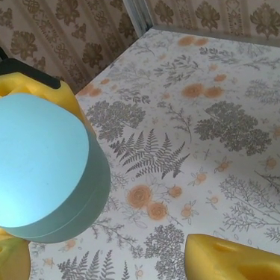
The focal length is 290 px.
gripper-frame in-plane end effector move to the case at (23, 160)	Left 24 mm / up 31 mm.
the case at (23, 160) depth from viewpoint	82 mm.
